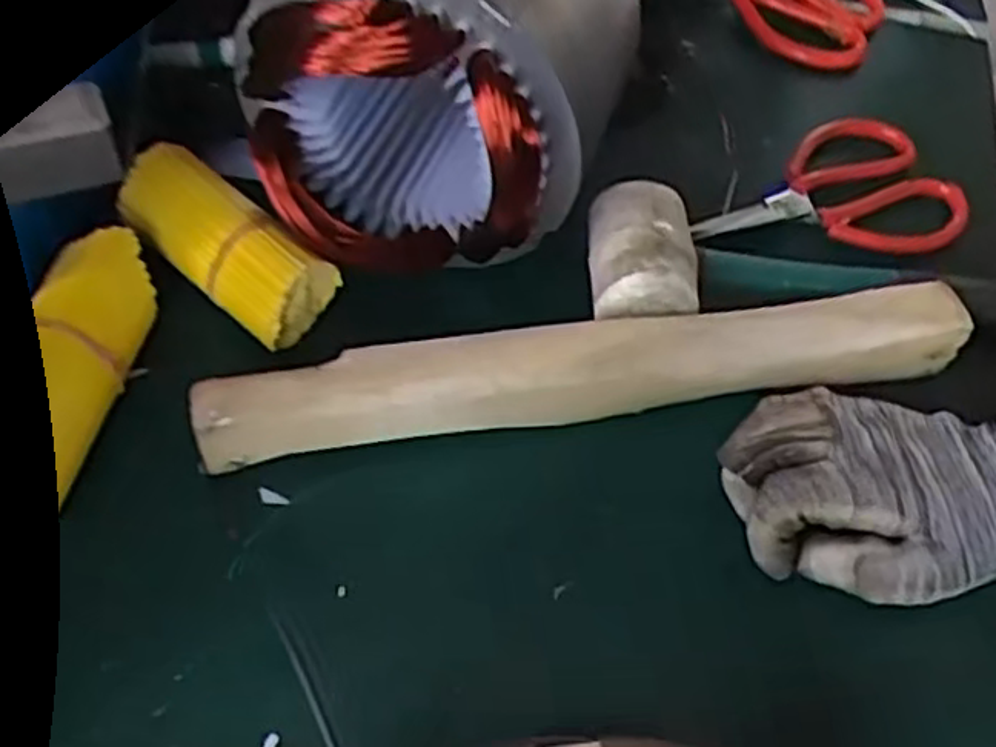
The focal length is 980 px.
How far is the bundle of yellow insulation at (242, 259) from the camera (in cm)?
44.3
